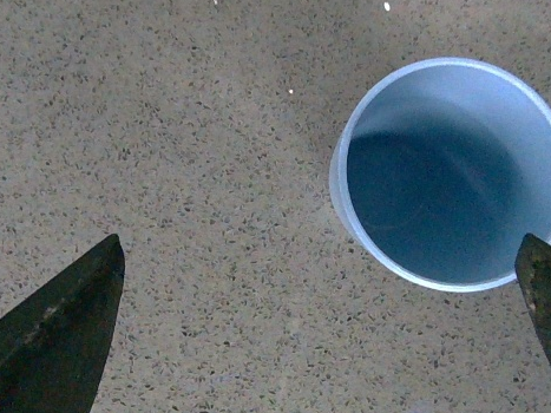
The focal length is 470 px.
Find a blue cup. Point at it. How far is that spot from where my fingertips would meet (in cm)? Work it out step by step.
Where the fingertips would meet: at (312, 252), depth ≈ 10.2 cm
Blue cup: at (451, 166), depth ≈ 23.9 cm
Forward = object depth - fingertip depth = 23.9 - 10.2 = 13.7 cm
Right of the fingertips ≈ 8.3 cm
Down from the fingertips ≈ -1.4 cm
Straight-line distance = sqrt(forward^2 + right^2 + down^2) = sqrt(13.7^2 + 8.3^2 + (-1.4)^2) = 16.1 cm
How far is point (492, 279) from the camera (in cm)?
15.0
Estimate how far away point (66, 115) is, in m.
0.259
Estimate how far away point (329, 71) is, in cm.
26.6
